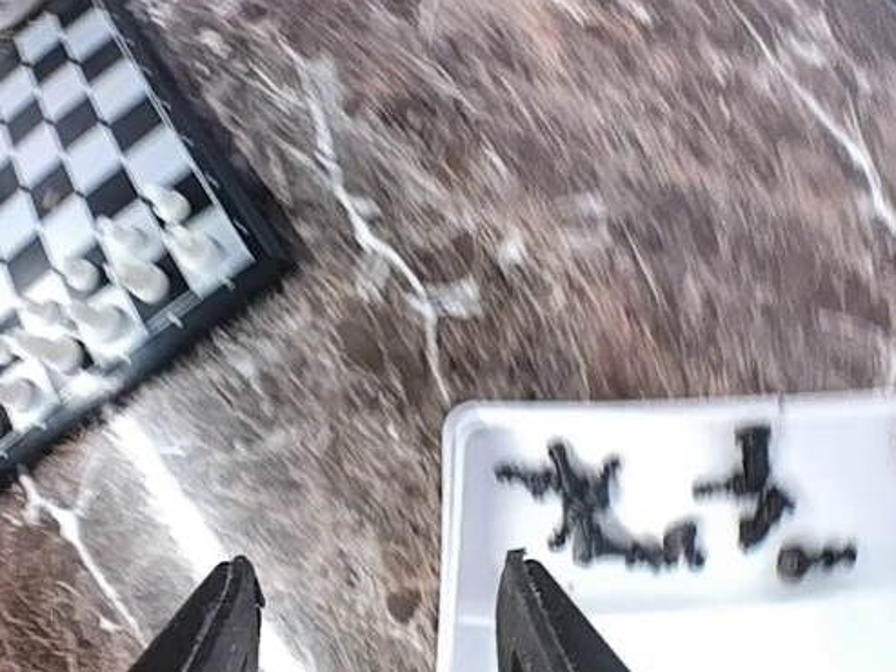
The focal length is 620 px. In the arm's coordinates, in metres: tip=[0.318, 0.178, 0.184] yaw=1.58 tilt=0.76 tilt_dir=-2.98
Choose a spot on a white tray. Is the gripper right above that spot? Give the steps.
White tray: pixel (702, 638)
Spot straight below the gripper: (435, 513)
Error right in the image ≈ 0.119 m
Error up in the image ≈ -0.066 m
Image right, in the arm's axes = (cos(yaw), sin(yaw)) = (cos(1.58), sin(1.58)) = (-0.009, 1.000)
Image up, in the arm's axes = (-sin(yaw), cos(yaw)) = (-1.000, -0.009)
Move = error right × image right + error up × image up = 0.119 × (-0.009, 1.000) + (-0.066) × (-1.000, -0.009) = (0.065, 0.120) m
Goal = tip + move = (0.318, 0.178) + (0.065, 0.120) = (0.383, 0.298) m
Distance to move = √(0.065² + 0.120²) = 0.136 m
Lined up (within 0.02 m)? 0.136 ≥ 0.02, so no
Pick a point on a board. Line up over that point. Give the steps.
Board: pixel (62, 129)
Spot straight below the gripper: (435, 513)
Error right in the image ≈ -0.212 m
Error up in the image ≈ 0.205 m
Image right, in the arm's axes = (cos(yaw), sin(yaw)) = (cos(1.58), sin(1.58)) = (-0.009, 1.000)
Image up, in the arm's axes = (-sin(yaw), cos(yaw)) = (-1.000, -0.009)
Move = error right × image right + error up × image up = -0.212 × (-0.009, 1.000) + 0.205 × (-1.000, -0.009) = (-0.203, -0.214) m
Goal = tip + move = (0.318, 0.178) + (-0.203, -0.214) = (0.115, -0.036) m
Distance to move = √((-0.203)² + (-0.214)²) = 0.295 m
Lined up before moving (within 0.02 m)? 0.295 ≥ 0.02, so no
